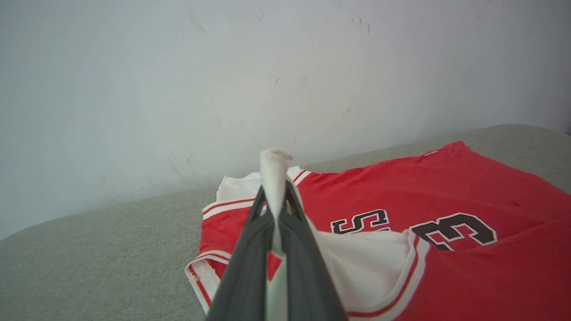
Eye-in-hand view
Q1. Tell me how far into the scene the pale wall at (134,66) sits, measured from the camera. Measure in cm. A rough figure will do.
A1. Roughly 35 centimetres.

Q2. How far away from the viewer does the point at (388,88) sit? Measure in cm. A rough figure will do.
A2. Close to 48 centimetres.

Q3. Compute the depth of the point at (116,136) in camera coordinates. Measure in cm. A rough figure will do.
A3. Around 41 centimetres.

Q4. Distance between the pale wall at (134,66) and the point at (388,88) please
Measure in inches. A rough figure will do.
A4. Straight line: 19 inches.

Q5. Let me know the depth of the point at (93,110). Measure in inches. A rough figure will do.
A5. Roughly 15 inches from the viewpoint.

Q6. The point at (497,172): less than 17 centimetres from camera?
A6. No.

